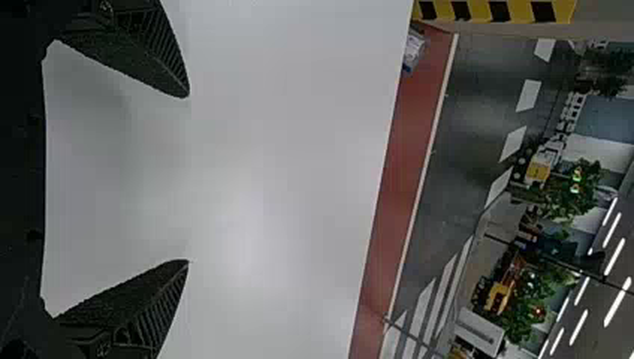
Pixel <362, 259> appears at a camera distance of 0.50 metres.
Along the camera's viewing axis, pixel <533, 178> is 7.36 metres out.
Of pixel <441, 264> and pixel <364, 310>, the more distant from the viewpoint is pixel <441, 264>.
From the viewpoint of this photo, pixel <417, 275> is 3.88 metres away.
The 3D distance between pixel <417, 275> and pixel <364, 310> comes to 1.19 metres.
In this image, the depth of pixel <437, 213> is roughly 3.70 metres.
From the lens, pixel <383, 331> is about 3.62 metres away.
